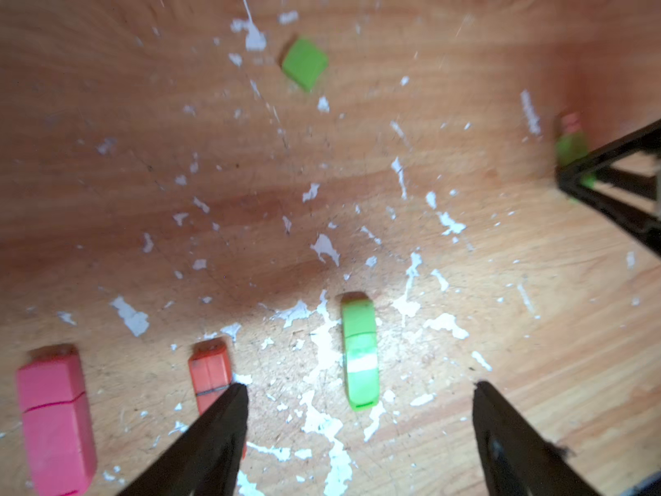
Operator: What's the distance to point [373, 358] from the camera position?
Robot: Approx. 15.5 cm
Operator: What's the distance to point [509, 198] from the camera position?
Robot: Approx. 17.0 cm
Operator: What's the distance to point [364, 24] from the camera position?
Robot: Approx. 14.7 cm
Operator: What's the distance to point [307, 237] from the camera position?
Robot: Approx. 15.3 cm
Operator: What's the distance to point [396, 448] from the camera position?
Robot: Approx. 17.2 cm
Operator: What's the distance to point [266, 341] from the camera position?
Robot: Approx. 15.4 cm
